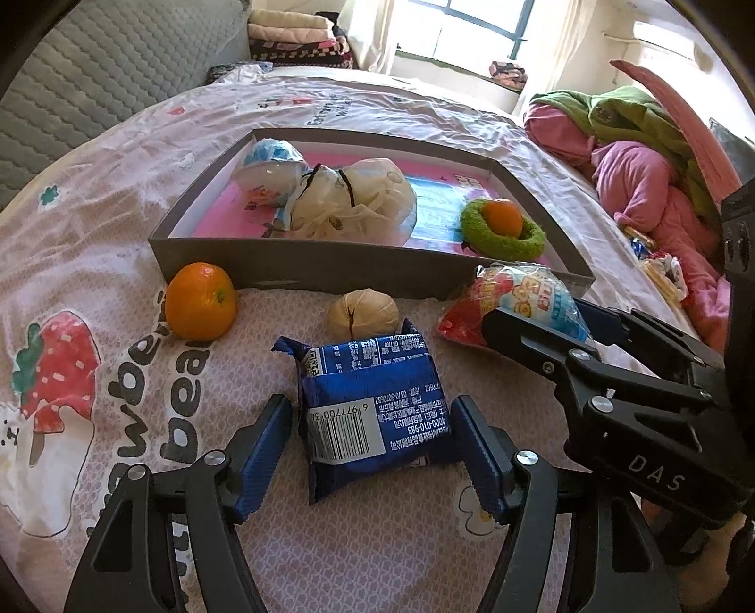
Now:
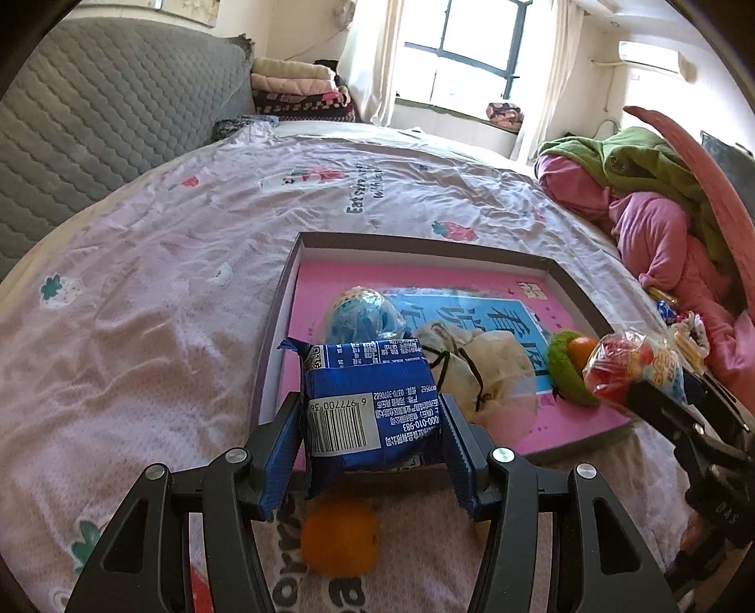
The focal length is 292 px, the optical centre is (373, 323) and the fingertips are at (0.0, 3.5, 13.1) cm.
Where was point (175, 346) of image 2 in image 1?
[136, 202]
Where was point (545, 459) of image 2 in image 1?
[426, 286]
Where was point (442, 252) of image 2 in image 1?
[381, 144]
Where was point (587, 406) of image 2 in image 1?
[499, 258]
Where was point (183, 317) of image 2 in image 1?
[147, 185]
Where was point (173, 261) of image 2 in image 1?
[150, 160]
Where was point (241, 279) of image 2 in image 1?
[200, 165]
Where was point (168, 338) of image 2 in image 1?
[133, 198]
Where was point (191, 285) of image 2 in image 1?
[160, 171]
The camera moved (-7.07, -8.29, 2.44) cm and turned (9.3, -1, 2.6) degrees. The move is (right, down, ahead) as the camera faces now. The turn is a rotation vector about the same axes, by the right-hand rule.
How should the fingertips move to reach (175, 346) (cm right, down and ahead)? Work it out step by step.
In image 1: (136, 202)
Lens distortion: too large to triangulate
Depth by eye ≈ 17.4 cm
Right of the camera ≈ -14.2 cm
Down from the camera ≈ 1.6 cm
From the fingertips = (right, down, depth) − fingertips = (-14.2, 1.6, 17.4) − (0.0, 3.5, 13.1) = (-14.2, -1.9, 4.3) cm
Between the fingers? no
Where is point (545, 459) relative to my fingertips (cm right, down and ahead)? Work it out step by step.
In image 1: (426, 286)
Lens distortion: too large to triangulate
Depth by eye ≈ 13.7 cm
Right of the camera ≈ 10.2 cm
Down from the camera ≈ 8.0 cm
From the fingertips = (right, down, depth) − fingertips = (10.2, 8.0, 13.7) − (0.0, 3.5, 13.1) = (10.2, 4.5, 0.6) cm
Between the fingers? no
